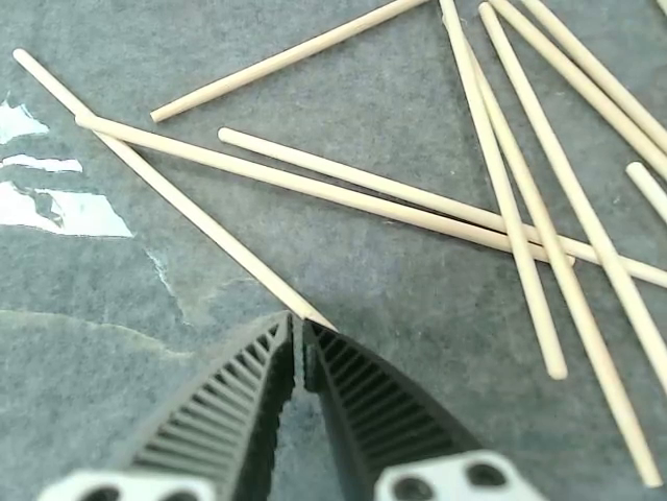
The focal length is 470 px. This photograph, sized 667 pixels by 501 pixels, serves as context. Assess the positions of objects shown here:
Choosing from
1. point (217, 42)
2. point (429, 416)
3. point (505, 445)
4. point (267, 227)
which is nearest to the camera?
point (429, 416)

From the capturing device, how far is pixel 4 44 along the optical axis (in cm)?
20.7

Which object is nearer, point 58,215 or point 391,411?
point 391,411

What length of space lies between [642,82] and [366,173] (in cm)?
12.8

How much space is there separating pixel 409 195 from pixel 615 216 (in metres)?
0.078

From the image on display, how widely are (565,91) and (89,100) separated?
0.199 meters

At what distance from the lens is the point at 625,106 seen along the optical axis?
195 mm

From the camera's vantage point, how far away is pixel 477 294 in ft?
0.547

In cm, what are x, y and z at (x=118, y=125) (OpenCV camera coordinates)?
(-8.4, -4.9, 18.7)

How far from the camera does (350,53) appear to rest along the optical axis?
0.206m

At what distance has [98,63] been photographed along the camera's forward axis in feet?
0.666

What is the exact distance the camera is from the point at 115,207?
6.99 inches

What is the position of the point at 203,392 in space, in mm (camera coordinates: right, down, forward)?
(-26, 29, 95)

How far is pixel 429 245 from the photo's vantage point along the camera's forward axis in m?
0.173

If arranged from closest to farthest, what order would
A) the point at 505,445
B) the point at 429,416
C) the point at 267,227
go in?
the point at 429,416 < the point at 505,445 < the point at 267,227

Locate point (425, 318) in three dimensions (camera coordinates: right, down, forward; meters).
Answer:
(0.033, 0.024, 0.163)

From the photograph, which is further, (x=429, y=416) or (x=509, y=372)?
(x=509, y=372)

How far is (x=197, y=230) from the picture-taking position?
174 mm

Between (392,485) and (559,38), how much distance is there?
0.209m

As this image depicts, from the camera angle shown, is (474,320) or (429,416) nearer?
(429,416)

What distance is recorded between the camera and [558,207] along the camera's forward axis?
0.180 meters

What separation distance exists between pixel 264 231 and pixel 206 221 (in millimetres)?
21

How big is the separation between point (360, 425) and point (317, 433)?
0.223 ft
